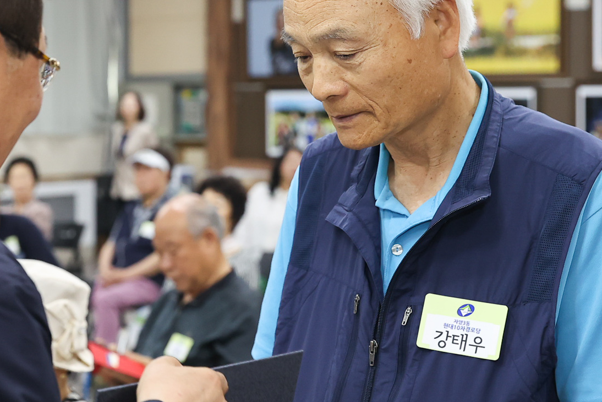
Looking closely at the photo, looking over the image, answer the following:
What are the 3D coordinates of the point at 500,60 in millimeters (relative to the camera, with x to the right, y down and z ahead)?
(1573, -1118, 9705)

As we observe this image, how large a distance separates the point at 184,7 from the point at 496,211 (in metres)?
9.99

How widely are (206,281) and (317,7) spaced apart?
2.78 meters

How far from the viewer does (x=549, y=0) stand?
9437 millimetres

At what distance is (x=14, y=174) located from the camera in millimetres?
7795

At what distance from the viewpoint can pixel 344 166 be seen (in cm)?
168

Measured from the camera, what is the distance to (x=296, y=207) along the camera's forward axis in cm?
169

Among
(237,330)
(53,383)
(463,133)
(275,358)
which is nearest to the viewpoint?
(53,383)

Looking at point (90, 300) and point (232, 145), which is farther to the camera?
point (232, 145)

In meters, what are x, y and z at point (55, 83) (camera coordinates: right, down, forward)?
(-2.25, -1.08, 10.77)

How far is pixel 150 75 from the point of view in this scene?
11414 mm

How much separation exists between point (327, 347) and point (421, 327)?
5.5 inches

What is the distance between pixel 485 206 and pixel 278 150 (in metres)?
9.18

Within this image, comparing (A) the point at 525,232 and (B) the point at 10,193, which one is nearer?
(A) the point at 525,232

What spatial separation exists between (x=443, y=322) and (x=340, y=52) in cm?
35

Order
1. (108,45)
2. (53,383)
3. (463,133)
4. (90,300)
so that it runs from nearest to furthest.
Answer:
(53,383)
(463,133)
(90,300)
(108,45)

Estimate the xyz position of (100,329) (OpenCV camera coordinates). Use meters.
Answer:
(-1.16, 0.75, 6.85)

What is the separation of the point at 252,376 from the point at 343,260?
13.5 inches

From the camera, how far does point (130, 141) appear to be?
10640 millimetres

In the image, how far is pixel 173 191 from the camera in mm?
7586

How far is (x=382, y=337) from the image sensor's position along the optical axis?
1485 mm

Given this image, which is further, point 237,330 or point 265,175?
point 265,175

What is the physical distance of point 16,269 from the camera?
912 millimetres
